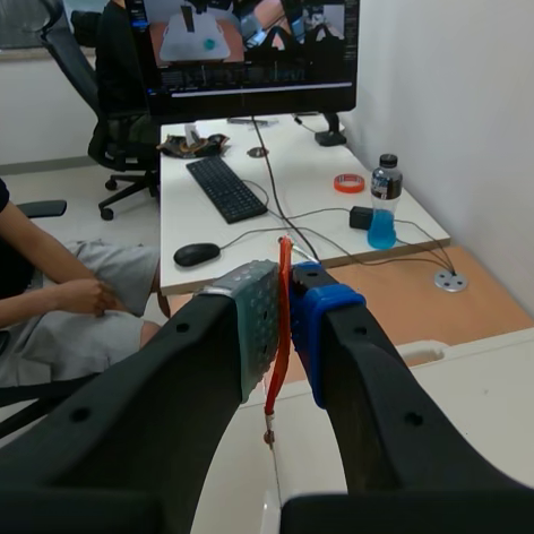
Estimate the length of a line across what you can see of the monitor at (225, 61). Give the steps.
Physical span ~ 59.1 cm
Endpoints: (139, 61), (356, 61)
Span in the image = 356 - 139 = 217 px
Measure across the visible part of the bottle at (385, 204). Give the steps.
Physical span ~ 22.5 cm
Endpoints: (382, 249), (389, 154)
Span in the image = sqrt((389 - 382)**2 + (249 - 154)**2) = 95 px
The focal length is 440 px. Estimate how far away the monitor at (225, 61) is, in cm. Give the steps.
Depth = focal length * physical span / span in the image = 440 * 59.1 / 217 = 119.8 cm
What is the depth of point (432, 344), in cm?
54.6
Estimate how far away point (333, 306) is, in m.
0.10
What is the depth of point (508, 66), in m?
0.82
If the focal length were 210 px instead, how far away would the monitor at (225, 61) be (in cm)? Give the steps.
Depth = focal length * physical span / span in the image = 210 * 59.1 / 217 = 57.2 cm
